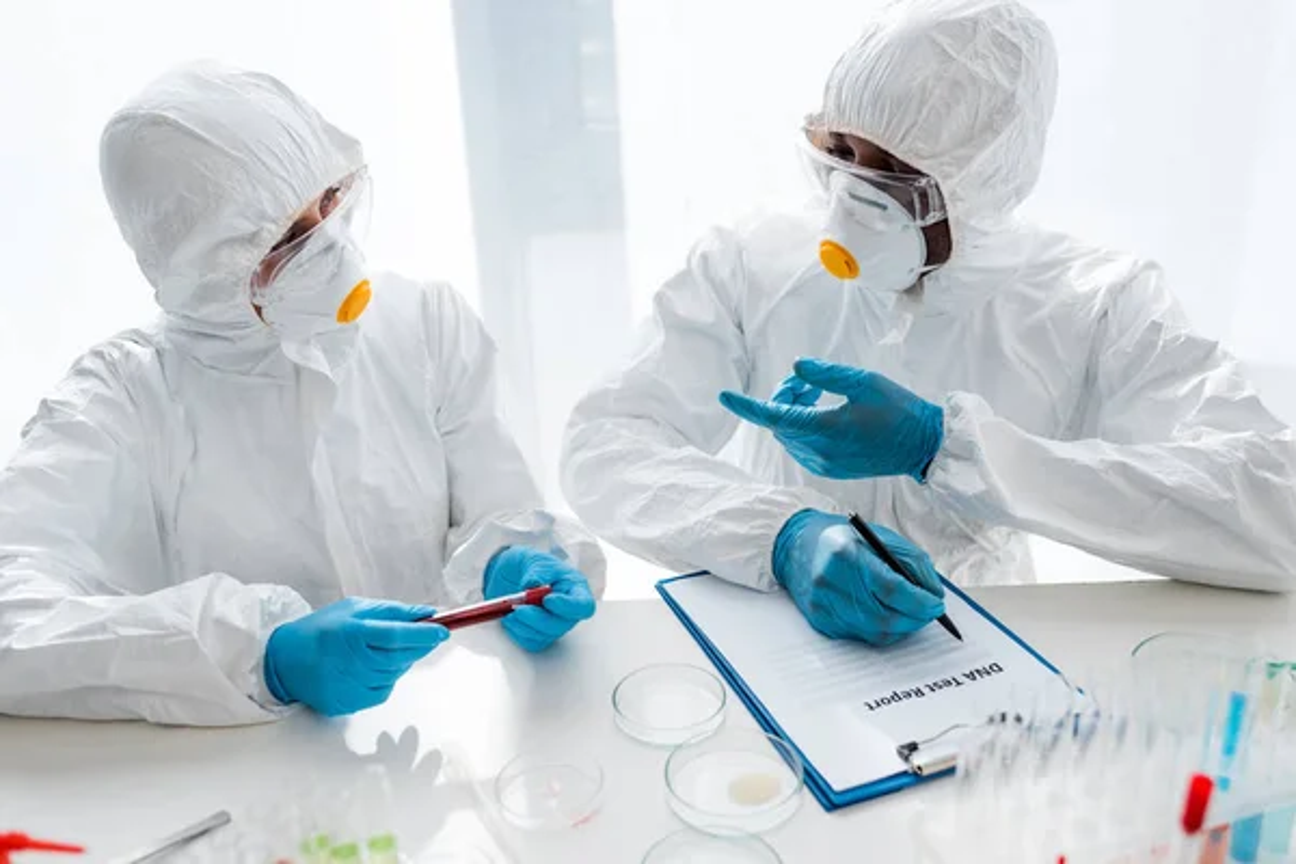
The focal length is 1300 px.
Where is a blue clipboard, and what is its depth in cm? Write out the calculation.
Location: (774, 729)
Endpoints: (657, 590), (1059, 672)
Size in the image = sqrt((1059 - 657)**2 + (672 - 590)**2) = 410 px
Actual size ~ 25.8 cm
Depth = focal length * actual size / size in the image = 1300 * 25.8 / 410 = 81.8 cm
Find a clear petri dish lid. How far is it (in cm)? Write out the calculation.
Location: (735, 780)
Endpoints: (666, 783), (804, 780)
Size in the image = sqrt((804 - 666)**2 + (783 - 780)**2) = 138 px
Actual size ~ 8.9 cm
Depth = focal length * actual size / size in the image = 1300 * 8.9 / 138 = 83.8 cm
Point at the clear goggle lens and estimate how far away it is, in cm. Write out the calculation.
Location: (880, 180)
Endpoints: (798, 143), (945, 210)
Size in the image = sqrt((945 - 798)**2 + (210 - 143)**2) = 162 px
Actual size ~ 13.7 cm
Depth = focal length * actual size / size in the image = 1300 * 13.7 / 162 = 109.9 cm
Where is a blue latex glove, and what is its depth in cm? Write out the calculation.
Location: (849, 424)
Endpoints: (720, 396), (940, 441)
Size in the image = sqrt((940 - 720)**2 + (441 - 396)**2) = 225 px
Actual size ~ 18.2 cm
Depth = focal length * actual size / size in the image = 1300 * 18.2 / 225 = 105.2 cm
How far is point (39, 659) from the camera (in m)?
0.891
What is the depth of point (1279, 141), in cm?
147.4
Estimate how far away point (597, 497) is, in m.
1.161
